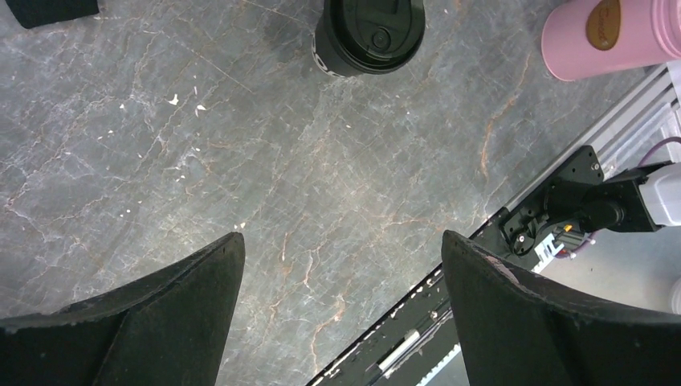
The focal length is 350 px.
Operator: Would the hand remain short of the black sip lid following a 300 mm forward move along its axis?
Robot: no
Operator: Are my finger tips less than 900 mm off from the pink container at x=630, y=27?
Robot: yes
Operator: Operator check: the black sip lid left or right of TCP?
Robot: Going by the photo, right.
